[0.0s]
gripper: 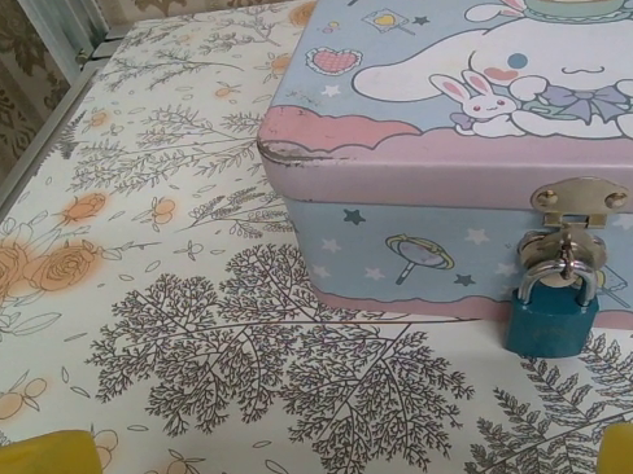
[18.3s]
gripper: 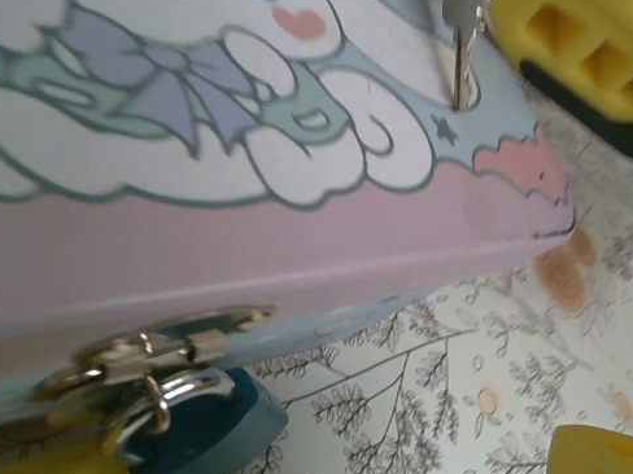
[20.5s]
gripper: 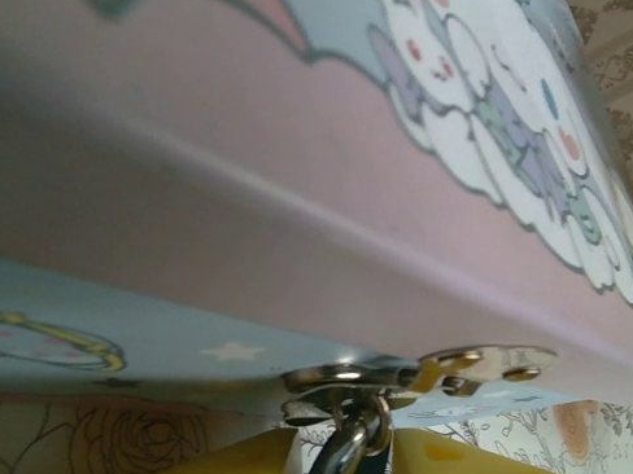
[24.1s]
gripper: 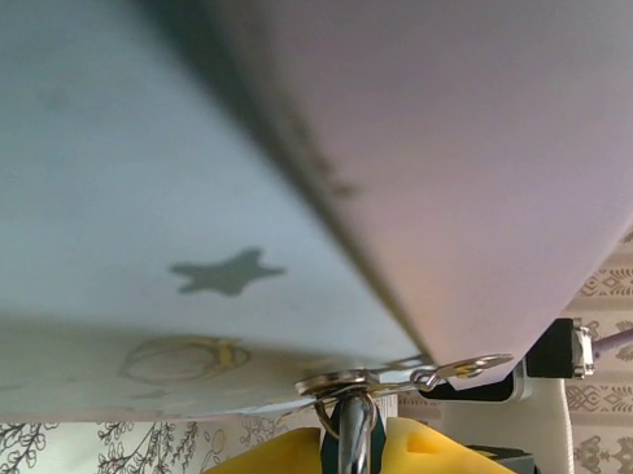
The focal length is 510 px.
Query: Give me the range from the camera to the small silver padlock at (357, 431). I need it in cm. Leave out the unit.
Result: 7.5
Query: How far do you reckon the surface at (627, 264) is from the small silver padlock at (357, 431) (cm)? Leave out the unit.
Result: 61.6
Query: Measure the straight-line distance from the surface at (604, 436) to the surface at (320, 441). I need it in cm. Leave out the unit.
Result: 64.0
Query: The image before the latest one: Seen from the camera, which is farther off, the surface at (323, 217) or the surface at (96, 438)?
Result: surface at (96, 438)
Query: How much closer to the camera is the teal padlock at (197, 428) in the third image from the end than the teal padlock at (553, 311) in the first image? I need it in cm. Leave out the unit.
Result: 6.1
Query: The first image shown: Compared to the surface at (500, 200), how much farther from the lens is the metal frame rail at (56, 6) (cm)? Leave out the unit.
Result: 29.5
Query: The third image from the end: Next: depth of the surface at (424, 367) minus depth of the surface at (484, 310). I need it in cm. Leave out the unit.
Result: -3.1
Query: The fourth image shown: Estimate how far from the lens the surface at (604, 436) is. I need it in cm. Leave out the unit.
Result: 57.7
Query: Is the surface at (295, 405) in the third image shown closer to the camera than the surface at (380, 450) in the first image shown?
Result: yes
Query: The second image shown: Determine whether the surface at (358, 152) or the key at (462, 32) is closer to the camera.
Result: surface at (358, 152)
